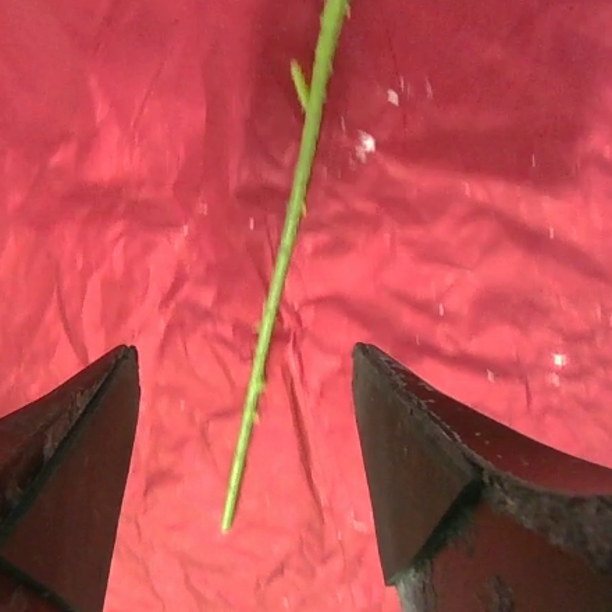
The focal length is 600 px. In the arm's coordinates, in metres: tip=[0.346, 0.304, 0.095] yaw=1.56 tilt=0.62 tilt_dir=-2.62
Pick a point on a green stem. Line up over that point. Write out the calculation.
Green stem: pixel (285, 251)
Where the gripper would land: (326, 258)
Error right in the picture ≈ -0.015 m
Error up in the picture ≈ 0.003 m
Picture right, in the arm's axes = (cos(yaw), sin(yaw)) = (cos(1.56), sin(1.56)) = (0.011, 1.000)
Picture up, in the arm's axes = (-sin(yaw), cos(yaw)) = (-1.000, 0.011)
Move = error right × picture right + error up × picture up = -0.015 × (0.011, 1.000) + 0.003 × (-1.000, 0.011) = (-0.003, -0.015) m
Target = tip + move = (0.346, 0.304) + (-0.003, -0.015) = (0.343, 0.289) m
Distance to move = √((-0.003)² + (-0.015)²) = 0.015 m
Lined up already (within 0.02 m)? 0.015 < 0.02, so yes
